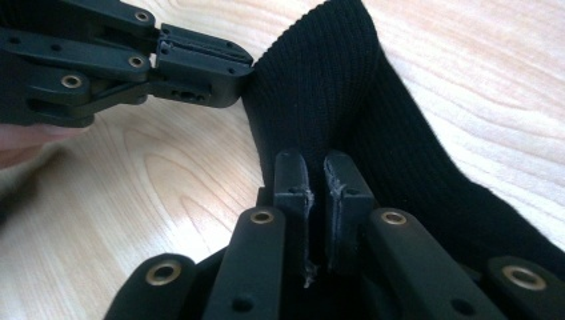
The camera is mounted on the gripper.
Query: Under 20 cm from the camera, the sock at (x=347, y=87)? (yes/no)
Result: Yes.
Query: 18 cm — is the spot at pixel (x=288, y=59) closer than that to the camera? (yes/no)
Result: Yes.
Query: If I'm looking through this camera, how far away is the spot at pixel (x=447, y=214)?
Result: 9.2 cm.
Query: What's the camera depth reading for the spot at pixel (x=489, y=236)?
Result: 8.7 cm.
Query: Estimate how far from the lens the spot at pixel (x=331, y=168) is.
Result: 8.9 cm.
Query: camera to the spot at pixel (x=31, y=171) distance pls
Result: 19.1 cm.
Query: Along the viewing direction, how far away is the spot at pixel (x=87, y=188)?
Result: 17.1 cm.
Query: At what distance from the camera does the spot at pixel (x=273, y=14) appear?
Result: 18.5 cm.
